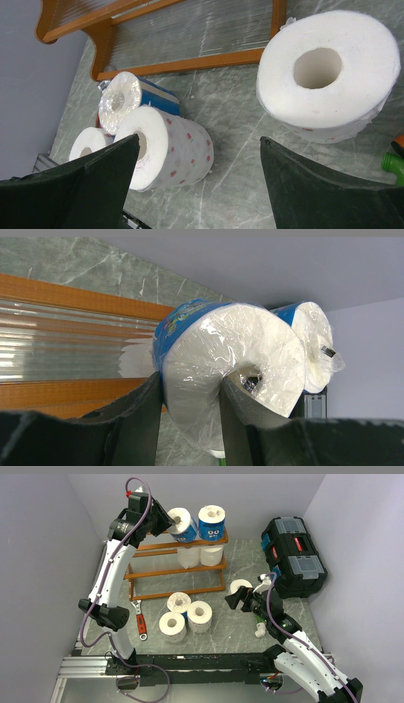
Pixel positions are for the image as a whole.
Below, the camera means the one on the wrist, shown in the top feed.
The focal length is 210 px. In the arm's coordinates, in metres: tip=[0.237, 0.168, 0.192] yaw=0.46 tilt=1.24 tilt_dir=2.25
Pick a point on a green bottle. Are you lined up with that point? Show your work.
Green bottle: pixel (393, 162)
Spot straight below the gripper: (271, 158)
Offset right in the picture ≈ 0.132 m
Offset up in the picture ≈ -0.012 m
Picture right, in the arm's axes = (cos(yaw), sin(yaw)) = (cos(0.46), sin(0.46)) = (0.896, 0.444)
Picture up, in the arm's axes = (-sin(yaw), cos(yaw)) = (-0.444, 0.896)
Move = offset right · picture right + offset up · picture up = 0.132 · (0.896, 0.444) + (-0.012) · (-0.444, 0.896) = (0.124, 0.048) m
New position = tip + move = (0.237, 0.168) + (0.124, 0.048) = (0.361, 0.216) m
Distance to move = √(0.124² + 0.048²) = 0.133 m
Lined up (within 0.02 m)? 0.133 ≥ 0.02, so no
